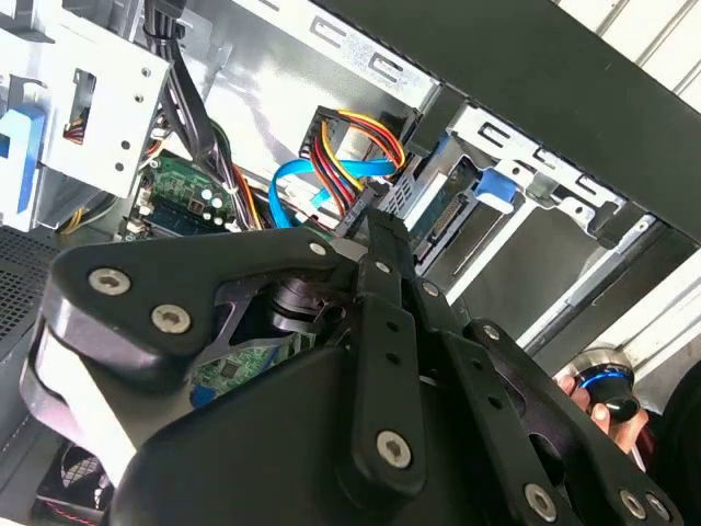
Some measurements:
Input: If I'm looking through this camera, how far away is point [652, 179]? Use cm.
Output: The camera is 16.4cm from point [652, 179].
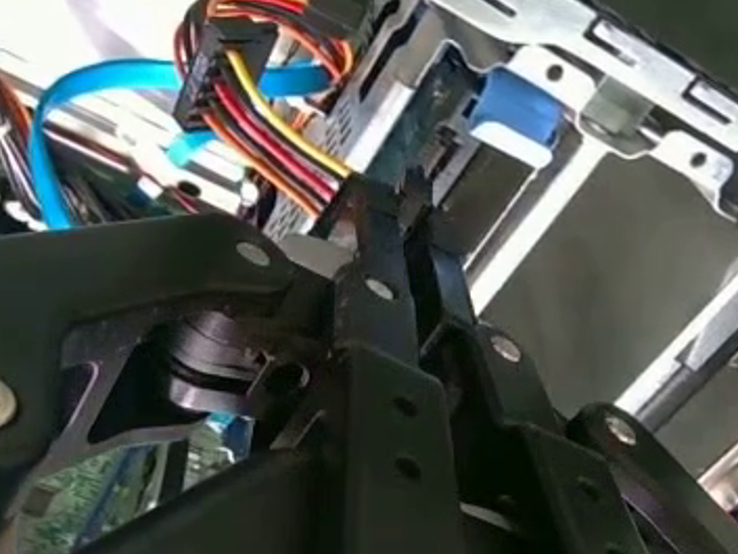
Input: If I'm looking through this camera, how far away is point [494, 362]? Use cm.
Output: The camera is 12.2cm from point [494, 362].
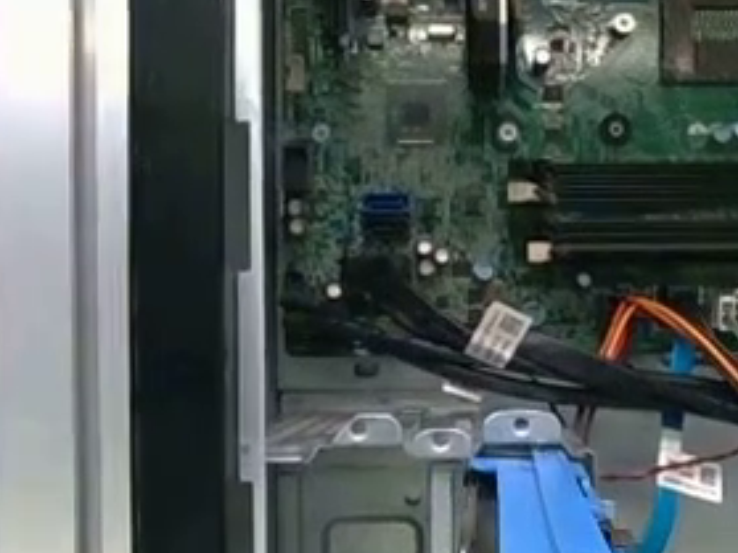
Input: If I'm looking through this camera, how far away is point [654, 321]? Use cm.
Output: The camera is 33.9cm from point [654, 321].
